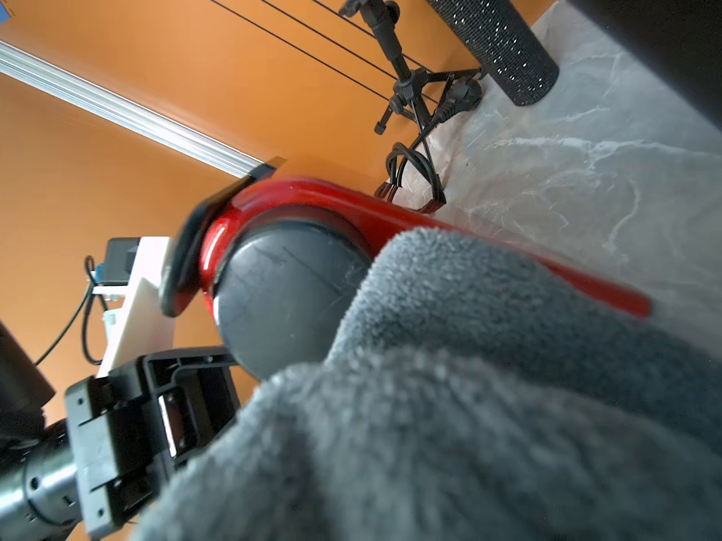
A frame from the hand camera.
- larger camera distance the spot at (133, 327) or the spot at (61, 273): the spot at (61, 273)
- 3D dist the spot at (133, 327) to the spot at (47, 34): 28.6 inches
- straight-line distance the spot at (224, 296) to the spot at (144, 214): 27.2 inches
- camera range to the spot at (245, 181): 5.0 inches
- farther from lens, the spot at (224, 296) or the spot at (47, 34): the spot at (47, 34)
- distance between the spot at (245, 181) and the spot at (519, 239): 8.3 inches
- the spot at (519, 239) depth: 9.7 inches
